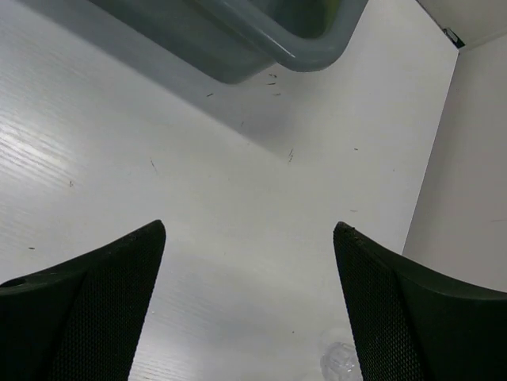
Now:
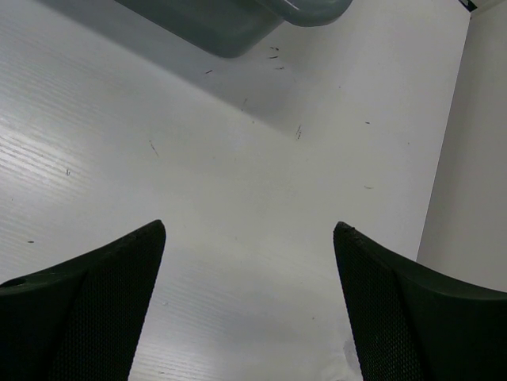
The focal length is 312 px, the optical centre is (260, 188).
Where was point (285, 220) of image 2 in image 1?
[273, 238]
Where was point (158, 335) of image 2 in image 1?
[145, 342]
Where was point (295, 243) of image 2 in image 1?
[281, 260]
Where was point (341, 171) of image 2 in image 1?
[328, 194]
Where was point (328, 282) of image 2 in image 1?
[309, 299]
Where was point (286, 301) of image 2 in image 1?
[268, 314]
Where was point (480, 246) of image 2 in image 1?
[453, 271]
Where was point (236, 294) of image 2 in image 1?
[222, 306]
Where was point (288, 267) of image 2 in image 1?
[273, 283]
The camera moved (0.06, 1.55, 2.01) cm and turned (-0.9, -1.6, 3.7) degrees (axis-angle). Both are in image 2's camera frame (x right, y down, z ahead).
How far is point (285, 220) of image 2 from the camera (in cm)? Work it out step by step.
Same point in image 1: (273, 238)
Lens distortion: small
Corrected for the turn = (273, 238) rotated by (0.9, 1.6, -3.7) degrees = (285, 232)
Disparity in y = 232 - 220 = 12 px
Pixels from centre = 232 - 188 = 44 px
Depth = (focal length · move down - pixels from centre · move ahead) / disparity = (312 · 1.55 - 44 · 2.01) / 12 = (483.6 - 88.44) / 12 = 395.16 / 12 = 32.9 cm
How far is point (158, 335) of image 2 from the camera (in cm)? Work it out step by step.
Same point in image 1: (145, 342)
Lens distortion: small
Corrected for the turn = (145, 342) rotated by (0.9, 1.6, -3.7) degrees = (165, 341)
Disparity in x = 165 - 158 = 7 px, too small to triangulate
Depth by eye ≈ 27.2 cm
